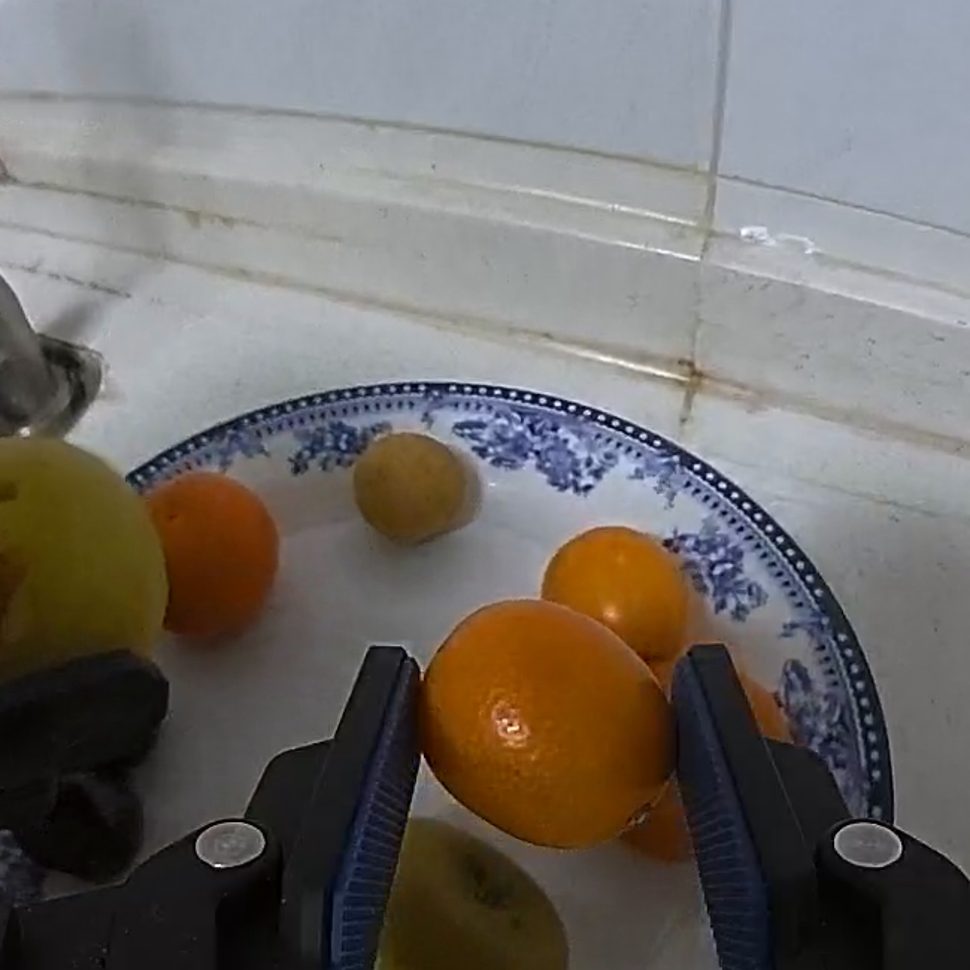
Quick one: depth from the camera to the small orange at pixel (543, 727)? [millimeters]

107 mm

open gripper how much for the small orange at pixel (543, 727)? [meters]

0.034 m

